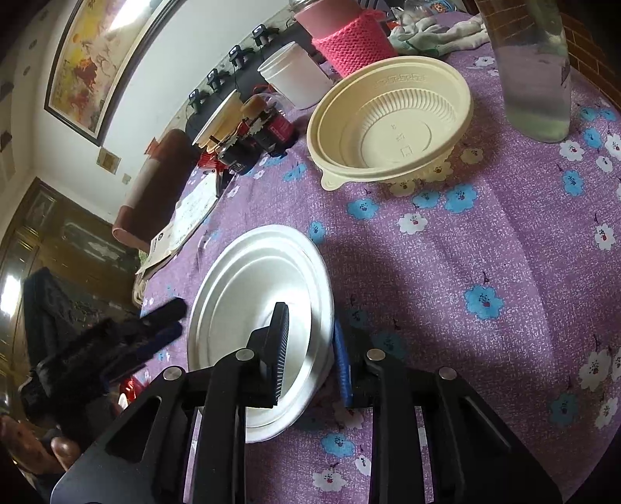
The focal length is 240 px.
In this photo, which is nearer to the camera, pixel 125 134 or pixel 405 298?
pixel 405 298

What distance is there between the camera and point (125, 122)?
54.72 inches

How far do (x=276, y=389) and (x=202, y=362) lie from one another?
116mm

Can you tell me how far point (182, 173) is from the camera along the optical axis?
1502mm

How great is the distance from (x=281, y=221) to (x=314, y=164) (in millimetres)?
72

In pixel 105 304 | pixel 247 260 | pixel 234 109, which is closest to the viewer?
pixel 247 260

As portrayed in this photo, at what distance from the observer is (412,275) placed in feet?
0.455

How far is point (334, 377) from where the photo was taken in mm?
143

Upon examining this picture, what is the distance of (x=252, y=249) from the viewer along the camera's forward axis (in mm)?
168

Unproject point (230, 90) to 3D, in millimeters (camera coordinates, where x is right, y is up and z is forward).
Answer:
(-453, 967, 1127)

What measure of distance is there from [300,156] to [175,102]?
5.850 feet

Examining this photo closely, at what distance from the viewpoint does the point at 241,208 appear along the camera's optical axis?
313 millimetres

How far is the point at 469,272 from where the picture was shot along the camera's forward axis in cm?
11.5

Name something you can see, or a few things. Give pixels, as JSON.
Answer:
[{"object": "clear bottle", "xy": [536, 66]}]

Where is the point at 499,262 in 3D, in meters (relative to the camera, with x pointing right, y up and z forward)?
(0.110, -0.005, 0.104)

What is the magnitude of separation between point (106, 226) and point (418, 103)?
3697 mm

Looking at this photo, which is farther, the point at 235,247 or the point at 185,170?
the point at 185,170

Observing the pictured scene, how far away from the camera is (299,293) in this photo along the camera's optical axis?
160 mm
